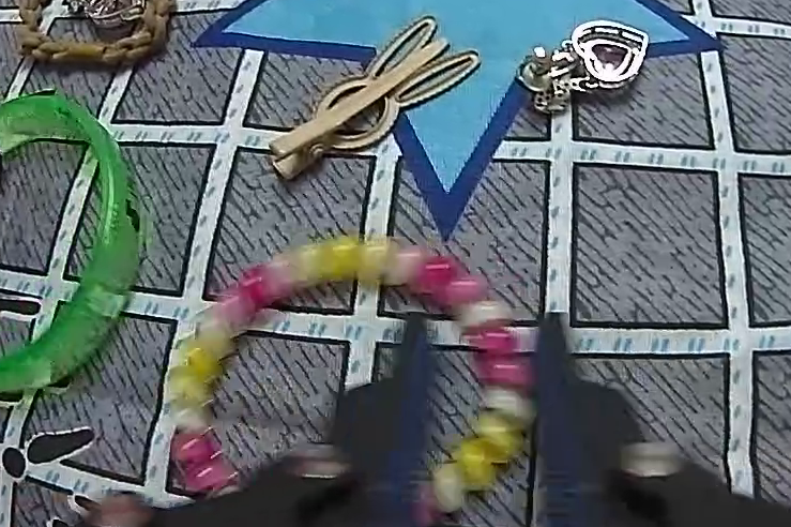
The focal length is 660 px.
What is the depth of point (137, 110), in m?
0.156
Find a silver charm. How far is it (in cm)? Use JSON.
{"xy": [599, 56], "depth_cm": 15.9}
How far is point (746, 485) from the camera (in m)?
0.113
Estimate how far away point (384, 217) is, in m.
0.143
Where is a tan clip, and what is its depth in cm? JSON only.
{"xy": [415, 65], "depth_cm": 16.0}
